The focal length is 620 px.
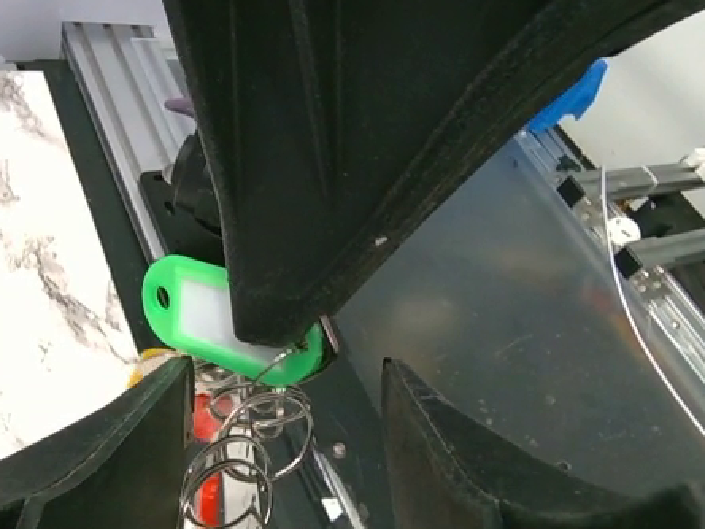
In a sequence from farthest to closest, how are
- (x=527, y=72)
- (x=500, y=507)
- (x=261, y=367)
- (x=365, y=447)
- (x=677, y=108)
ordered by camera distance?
(x=677, y=108), (x=365, y=447), (x=261, y=367), (x=527, y=72), (x=500, y=507)

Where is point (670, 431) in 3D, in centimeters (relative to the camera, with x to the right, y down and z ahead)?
(30.2, 15.9, 60.0)

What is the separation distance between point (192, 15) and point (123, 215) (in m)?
0.436

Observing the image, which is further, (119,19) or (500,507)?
(119,19)

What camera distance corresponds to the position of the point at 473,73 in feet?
0.296

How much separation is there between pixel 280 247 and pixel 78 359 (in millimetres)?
354

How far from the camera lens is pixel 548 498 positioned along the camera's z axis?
0.069 metres

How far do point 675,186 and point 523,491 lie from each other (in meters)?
0.924

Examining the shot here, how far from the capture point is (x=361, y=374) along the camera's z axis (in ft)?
1.638

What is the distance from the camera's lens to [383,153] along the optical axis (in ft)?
0.331

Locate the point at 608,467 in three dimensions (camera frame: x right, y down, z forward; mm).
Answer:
(221, 176, 542)

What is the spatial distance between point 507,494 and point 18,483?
5.8 cm

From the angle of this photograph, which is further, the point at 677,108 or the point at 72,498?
the point at 677,108

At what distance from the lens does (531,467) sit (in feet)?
0.275

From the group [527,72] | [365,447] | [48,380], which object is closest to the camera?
[527,72]

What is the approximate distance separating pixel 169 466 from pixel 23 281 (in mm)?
374

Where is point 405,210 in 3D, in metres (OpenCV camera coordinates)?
(0.008, -0.009, 0.101)

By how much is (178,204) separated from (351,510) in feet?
0.781

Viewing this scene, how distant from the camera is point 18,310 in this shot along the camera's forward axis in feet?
1.370

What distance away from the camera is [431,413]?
0.105m

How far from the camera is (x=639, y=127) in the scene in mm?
2179

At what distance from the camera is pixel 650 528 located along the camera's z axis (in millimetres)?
38

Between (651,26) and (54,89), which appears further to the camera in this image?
(54,89)
